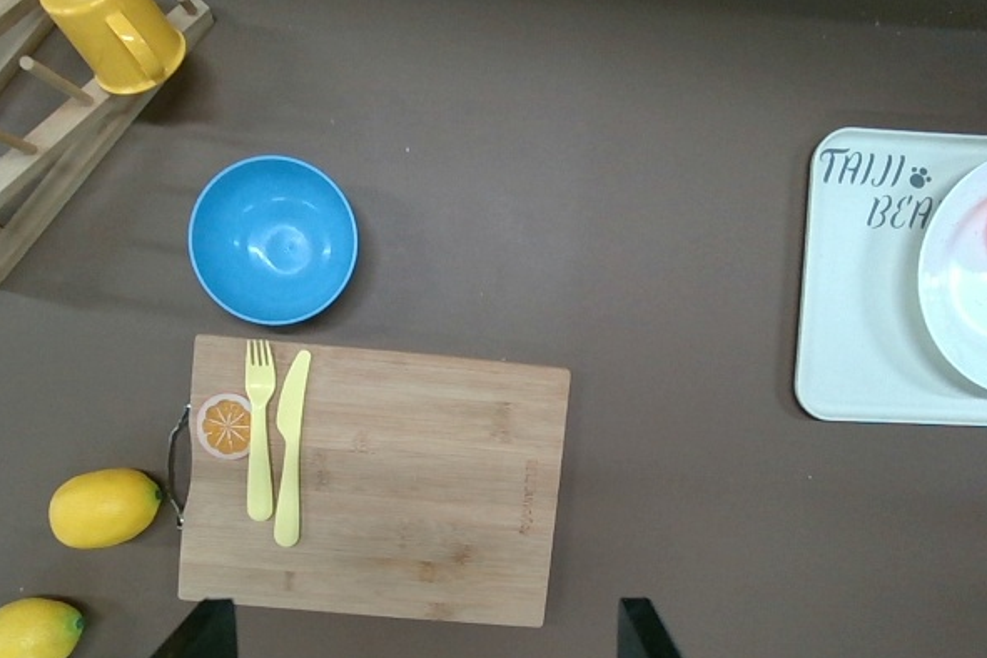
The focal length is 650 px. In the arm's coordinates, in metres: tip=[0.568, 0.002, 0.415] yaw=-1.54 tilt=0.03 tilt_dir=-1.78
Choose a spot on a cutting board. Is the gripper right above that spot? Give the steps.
Cutting board: pixel (433, 451)
Where the gripper would land: (444, 394)
Error right in the picture ≈ -0.011 m
Error up in the picture ≈ -0.050 m
Picture right, in the arm's axes = (cos(yaw), sin(yaw)) = (cos(-1.54), sin(-1.54)) = (0.031, -1.000)
Picture up, in the arm's axes = (-sin(yaw), cos(yaw)) = (1.000, 0.031)
Move = error right · picture right + error up · picture up = -0.011 · (0.031, -1.000) + (-0.050) · (1.000, 0.031) = (-0.050, 0.009) m
Target = tip + move = (0.568, 0.002) + (-0.050, 0.009) = (0.518, 0.011) m
Length of the move = √((-0.050)² + 0.009²) = 0.051 m
Lined up (within 0.02 m)? 0.051 ≥ 0.02, so no
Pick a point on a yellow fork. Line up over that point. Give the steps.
Yellow fork: pixel (258, 351)
Where the gripper would land: (444, 394)
Error right in the picture ≈ -0.160 m
Error up in the picture ≈ 0.043 m
Picture right, in the arm's axes = (cos(yaw), sin(yaw)) = (cos(-1.54), sin(-1.54)) = (0.031, -1.000)
Picture up, in the arm's axes = (-sin(yaw), cos(yaw)) = (1.000, 0.031)
Move = error right · picture right + error up · picture up = -0.160 · (0.031, -1.000) + 0.043 · (1.000, 0.031) = (0.038, 0.161) m
Target = tip + move = (0.568, 0.002) + (0.038, 0.161) = (0.606, 0.163) m
Length of the move = √(0.038² + 0.161²) = 0.165 m
Already lined up (within 0.02 m)? 0.165 ≥ 0.02, so no
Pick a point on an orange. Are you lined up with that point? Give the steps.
Orange: pixel (224, 411)
Where the gripper would land: (444, 394)
Error right in the picture ≈ -0.191 m
Error up in the picture ≈ -0.009 m
Picture right, in the arm's axes = (cos(yaw), sin(yaw)) = (cos(-1.54), sin(-1.54)) = (0.031, -1.000)
Picture up, in the arm's axes = (-sin(yaw), cos(yaw)) = (1.000, 0.031)
Move = error right · picture right + error up · picture up = -0.191 · (0.031, -1.000) + (-0.009) · (1.000, 0.031) = (-0.015, 0.191) m
Target = tip + move = (0.568, 0.002) + (-0.015, 0.191) = (0.553, 0.193) m
Length of the move = √((-0.015)² + 0.191²) = 0.192 m
Lined up (within 0.02 m)? 0.192 ≥ 0.02, so no
